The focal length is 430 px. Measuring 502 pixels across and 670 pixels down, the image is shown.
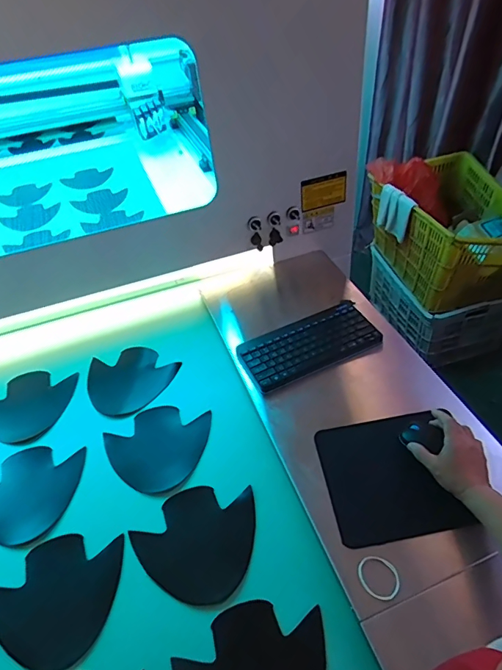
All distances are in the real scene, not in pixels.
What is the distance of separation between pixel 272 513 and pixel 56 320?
29.30 inches

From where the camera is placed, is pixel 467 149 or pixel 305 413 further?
pixel 467 149

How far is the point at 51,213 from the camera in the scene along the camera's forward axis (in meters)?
1.621

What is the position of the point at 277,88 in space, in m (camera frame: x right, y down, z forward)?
(0.076, -0.662, 1.238)

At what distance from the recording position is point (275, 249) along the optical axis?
1126 mm

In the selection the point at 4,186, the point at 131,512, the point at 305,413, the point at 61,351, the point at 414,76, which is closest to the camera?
the point at 131,512

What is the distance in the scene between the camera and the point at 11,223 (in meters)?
1.583

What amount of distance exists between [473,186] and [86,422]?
1944 mm

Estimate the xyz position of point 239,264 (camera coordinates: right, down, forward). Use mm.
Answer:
(-27, -176, 1127)

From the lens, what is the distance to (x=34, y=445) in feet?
2.750

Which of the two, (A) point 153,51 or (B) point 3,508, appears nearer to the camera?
(B) point 3,508

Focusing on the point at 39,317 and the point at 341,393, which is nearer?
the point at 341,393

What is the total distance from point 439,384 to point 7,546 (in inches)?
31.82

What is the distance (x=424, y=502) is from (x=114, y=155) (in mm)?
1854

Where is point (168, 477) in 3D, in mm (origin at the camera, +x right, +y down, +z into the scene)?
(-146, 256, 763)

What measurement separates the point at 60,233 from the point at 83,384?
752 millimetres

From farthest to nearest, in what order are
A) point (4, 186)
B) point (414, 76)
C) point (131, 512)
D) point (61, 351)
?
1. point (414, 76)
2. point (4, 186)
3. point (61, 351)
4. point (131, 512)

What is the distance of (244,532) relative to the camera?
0.674 m

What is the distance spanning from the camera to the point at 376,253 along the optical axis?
83.45 inches

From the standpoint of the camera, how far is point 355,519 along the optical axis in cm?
63.4

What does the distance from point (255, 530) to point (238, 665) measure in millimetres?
185

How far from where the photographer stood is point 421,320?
1.871 meters

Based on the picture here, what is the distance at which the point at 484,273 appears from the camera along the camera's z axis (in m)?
1.694
